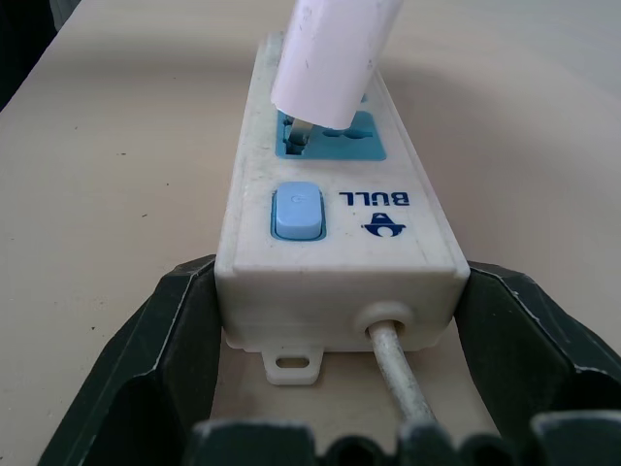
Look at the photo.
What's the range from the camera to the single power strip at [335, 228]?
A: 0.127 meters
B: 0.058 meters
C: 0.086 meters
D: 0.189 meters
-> C
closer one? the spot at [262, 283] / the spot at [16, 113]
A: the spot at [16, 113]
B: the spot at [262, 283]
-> B
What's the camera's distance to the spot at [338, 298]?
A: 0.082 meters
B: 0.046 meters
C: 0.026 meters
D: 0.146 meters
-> A
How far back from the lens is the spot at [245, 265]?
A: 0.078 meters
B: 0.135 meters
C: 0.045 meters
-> A
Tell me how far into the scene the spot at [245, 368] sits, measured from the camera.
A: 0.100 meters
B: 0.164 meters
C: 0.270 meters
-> A
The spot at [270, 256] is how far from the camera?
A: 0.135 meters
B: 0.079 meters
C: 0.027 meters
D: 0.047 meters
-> B
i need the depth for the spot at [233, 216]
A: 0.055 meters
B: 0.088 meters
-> B
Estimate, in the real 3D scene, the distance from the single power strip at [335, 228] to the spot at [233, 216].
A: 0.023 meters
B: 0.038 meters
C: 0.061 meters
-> A
